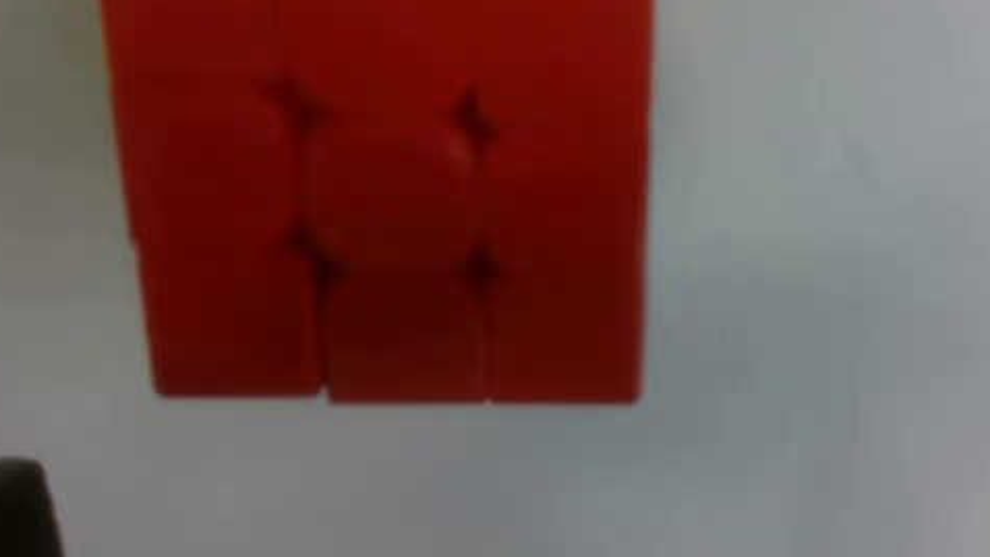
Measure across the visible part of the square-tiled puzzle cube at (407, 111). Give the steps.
Physical size ≈ 5.4 cm
Endpoints: (117, 111), (647, 111)
Size in the image = 647 - 117 = 530 px
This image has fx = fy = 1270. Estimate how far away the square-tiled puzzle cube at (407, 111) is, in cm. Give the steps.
Depth = focal length * physical size / size in the image = 1270 * 5.4 / 530 = 12.9 cm
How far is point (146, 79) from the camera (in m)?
0.129
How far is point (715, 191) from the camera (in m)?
0.207
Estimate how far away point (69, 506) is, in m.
0.223
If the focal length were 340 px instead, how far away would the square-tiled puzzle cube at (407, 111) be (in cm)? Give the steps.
Depth = focal length * physical size / size in the image = 340 * 5.4 / 530 = 3.5 cm
